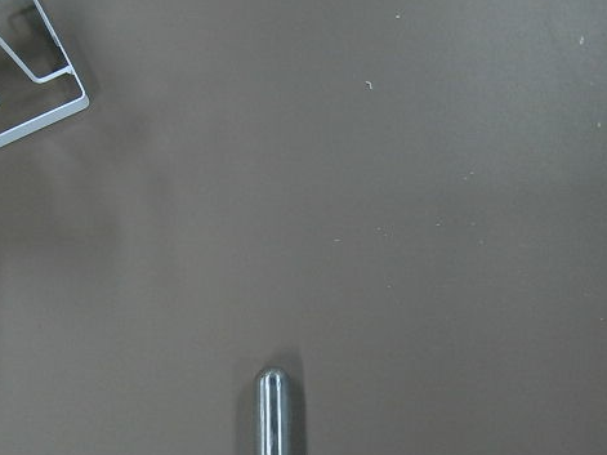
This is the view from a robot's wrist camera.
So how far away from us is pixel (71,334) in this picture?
Depth: 393 mm.
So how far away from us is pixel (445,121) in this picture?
Depth: 465 mm.
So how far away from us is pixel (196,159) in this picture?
Depth: 435 mm.
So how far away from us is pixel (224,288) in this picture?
Depth: 413 mm.
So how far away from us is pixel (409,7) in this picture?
Depth: 488 mm.
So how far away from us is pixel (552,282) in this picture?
Depth: 441 mm.
